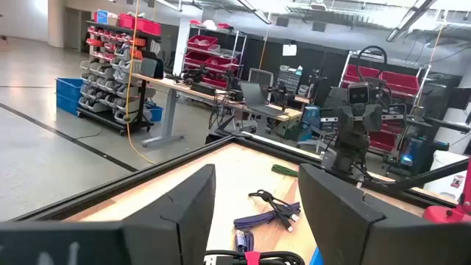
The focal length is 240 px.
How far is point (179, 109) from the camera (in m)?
4.976
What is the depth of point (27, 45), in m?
5.501
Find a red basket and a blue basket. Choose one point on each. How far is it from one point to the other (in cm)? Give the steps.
Red basket: pixel (211, 40), depth ≈ 510.1 cm
Blue basket: pixel (68, 85), depth ≈ 334.7 cm
Offset across the image ≈ 227.9 cm
Depth offset = 510.1 − 334.7 = 175.4 cm
Straight-line distance = √(offset across the image² + depth offset²) = √(227.9² + 175.4²) = 287.6 cm
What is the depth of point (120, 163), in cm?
234.5
